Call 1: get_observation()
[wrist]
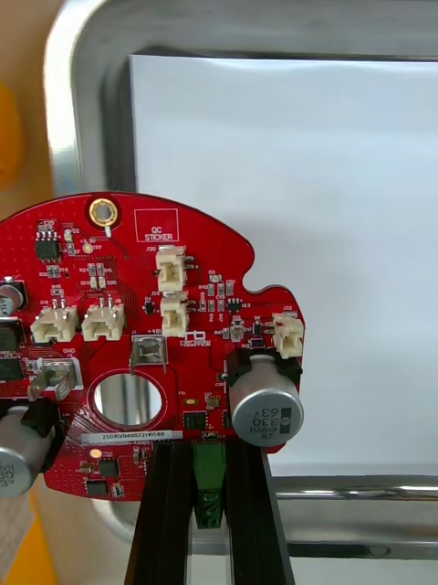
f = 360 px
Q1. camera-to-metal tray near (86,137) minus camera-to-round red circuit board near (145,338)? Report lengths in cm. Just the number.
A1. 3.4

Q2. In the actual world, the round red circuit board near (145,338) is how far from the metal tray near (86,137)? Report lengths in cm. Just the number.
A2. 8.0

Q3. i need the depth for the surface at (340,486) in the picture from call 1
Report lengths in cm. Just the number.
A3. 20.6

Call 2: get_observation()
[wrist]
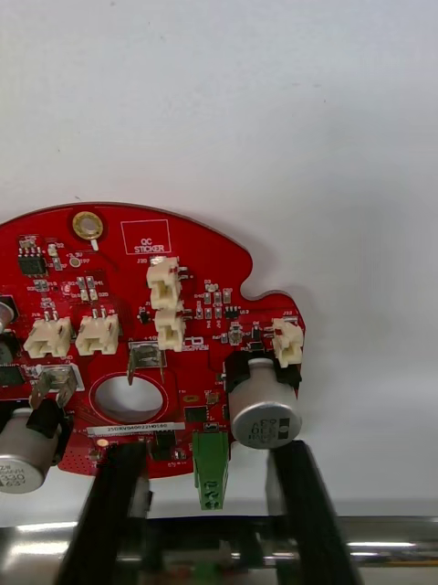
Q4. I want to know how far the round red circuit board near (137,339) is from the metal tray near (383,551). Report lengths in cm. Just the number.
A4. 11.8

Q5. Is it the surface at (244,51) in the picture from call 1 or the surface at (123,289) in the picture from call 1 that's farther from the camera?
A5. surface at (244,51) in the picture from call 1

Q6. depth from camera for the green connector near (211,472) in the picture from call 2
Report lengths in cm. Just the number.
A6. 9.7

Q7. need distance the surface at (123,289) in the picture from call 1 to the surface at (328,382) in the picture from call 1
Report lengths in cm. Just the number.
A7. 13.8

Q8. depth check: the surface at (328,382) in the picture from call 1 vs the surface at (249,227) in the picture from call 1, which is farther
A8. surface at (328,382) in the picture from call 1

